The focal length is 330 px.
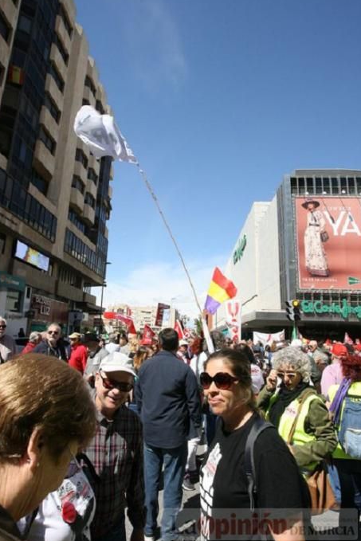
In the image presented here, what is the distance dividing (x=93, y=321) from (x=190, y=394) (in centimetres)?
5237

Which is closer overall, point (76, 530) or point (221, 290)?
point (76, 530)

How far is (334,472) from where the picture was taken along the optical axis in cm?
400

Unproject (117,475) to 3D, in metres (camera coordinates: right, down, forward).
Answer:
(-0.39, 1.27, 2.06)

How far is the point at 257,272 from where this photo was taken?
62.5 meters

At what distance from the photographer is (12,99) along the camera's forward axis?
24717mm

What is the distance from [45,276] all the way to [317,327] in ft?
123

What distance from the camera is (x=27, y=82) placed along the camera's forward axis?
25.7 m

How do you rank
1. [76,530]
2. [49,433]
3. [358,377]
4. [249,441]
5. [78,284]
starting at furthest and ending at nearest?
[78,284], [358,377], [249,441], [76,530], [49,433]

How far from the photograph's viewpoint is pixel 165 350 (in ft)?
13.8

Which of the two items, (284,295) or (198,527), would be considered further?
(284,295)

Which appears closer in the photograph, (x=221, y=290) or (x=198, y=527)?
(x=198, y=527)

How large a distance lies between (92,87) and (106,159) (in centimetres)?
1062

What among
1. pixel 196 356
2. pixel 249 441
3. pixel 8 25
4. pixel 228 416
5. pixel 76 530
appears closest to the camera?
pixel 76 530

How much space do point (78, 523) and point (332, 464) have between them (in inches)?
116

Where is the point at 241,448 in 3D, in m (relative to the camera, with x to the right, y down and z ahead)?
(0.33, 0.95, 1.77)

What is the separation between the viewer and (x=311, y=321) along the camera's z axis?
45384 mm

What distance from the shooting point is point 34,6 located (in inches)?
1024

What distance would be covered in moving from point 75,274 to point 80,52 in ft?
83.5

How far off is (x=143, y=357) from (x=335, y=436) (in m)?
5.05

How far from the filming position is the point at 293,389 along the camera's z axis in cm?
291

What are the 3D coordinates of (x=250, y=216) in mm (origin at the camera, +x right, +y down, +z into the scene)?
(13925, -10774, 65683)

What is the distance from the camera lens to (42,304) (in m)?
29.8
